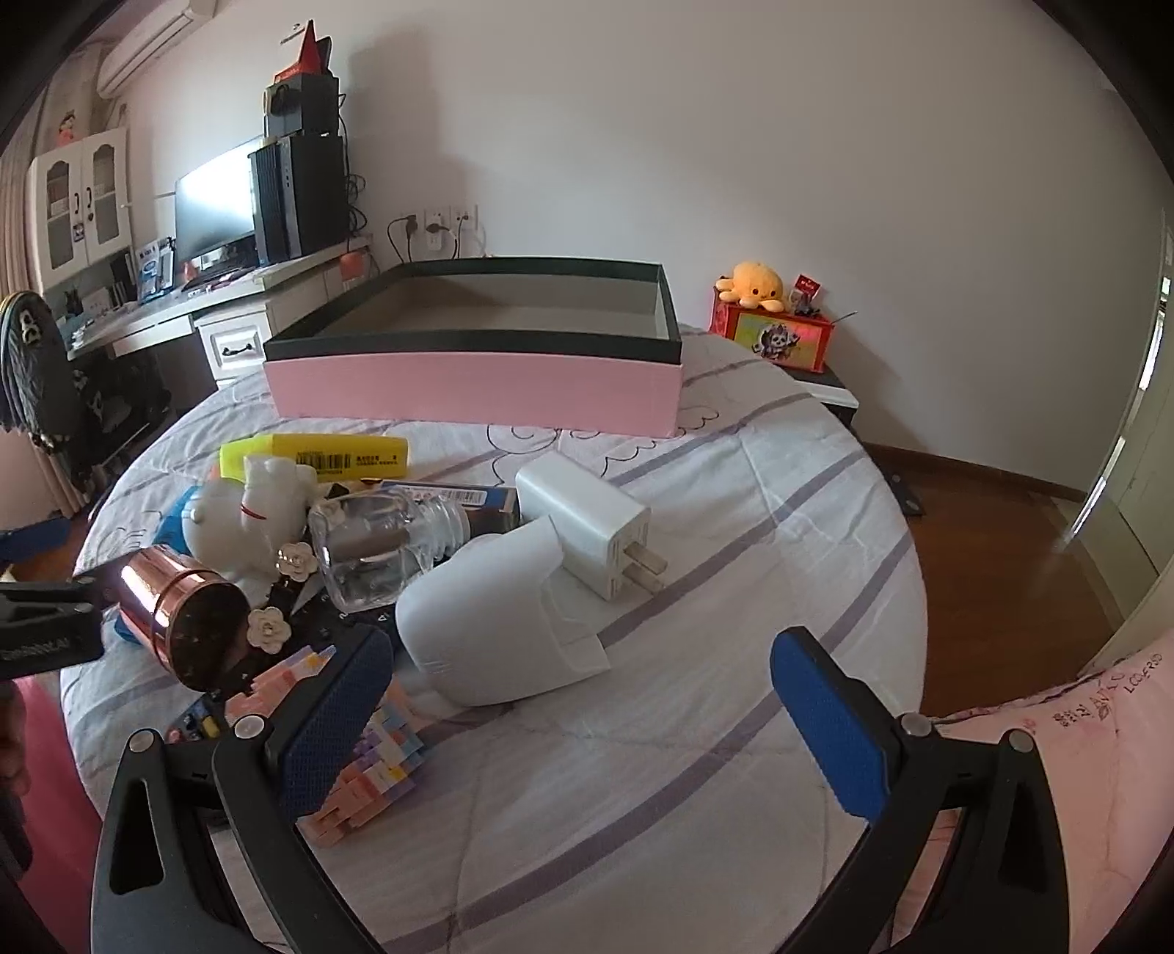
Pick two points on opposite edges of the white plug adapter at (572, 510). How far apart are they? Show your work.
Real size ≈ 6.8 cm
Opposite edges: (521, 468), (659, 580)
Apparent size = √((659 - 521)² + (580 - 468)²) = 178 px
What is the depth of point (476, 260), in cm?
40.9
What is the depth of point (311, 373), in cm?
25.2
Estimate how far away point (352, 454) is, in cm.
20.9
